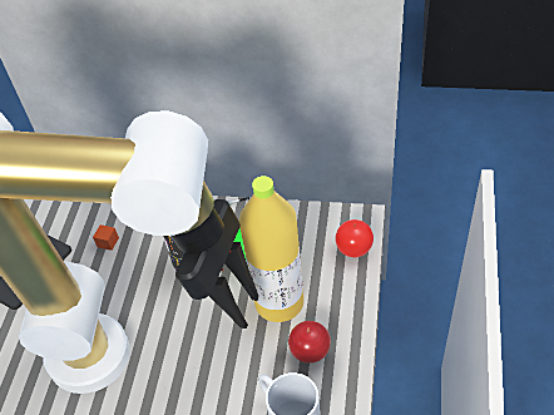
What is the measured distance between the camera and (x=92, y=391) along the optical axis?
1.228m

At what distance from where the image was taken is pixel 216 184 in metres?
1.899

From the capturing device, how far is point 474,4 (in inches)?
92.43

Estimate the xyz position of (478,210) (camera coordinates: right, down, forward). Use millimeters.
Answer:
(369, 5, 1360)

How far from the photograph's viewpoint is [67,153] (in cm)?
89.4

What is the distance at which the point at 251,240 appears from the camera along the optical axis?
1125 mm

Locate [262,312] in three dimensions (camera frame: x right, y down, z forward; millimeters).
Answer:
(-25, 183, 1286)

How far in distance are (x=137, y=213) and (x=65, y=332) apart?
11.38 inches

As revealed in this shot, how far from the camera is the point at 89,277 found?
3.818 ft

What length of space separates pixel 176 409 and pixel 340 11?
31.49 inches

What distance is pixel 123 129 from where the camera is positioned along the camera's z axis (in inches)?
70.55

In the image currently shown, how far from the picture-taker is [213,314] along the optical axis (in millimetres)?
1313

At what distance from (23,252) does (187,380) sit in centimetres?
37.8

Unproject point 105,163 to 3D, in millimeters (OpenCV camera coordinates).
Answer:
(-203, -52, 899)

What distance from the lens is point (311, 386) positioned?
1.117 metres

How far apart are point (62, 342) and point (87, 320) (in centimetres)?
5.0
